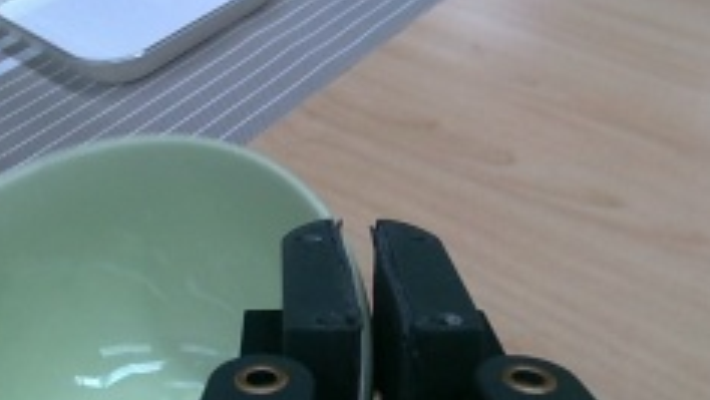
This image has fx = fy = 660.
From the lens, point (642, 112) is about 34.1 centimetres away.
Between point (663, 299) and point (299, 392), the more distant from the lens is point (663, 299).
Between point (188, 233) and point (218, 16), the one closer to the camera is point (188, 233).
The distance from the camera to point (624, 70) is 36.7 centimetres.
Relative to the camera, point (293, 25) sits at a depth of 39.4 centimetres.
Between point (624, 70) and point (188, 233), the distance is 30.1 centimetres.
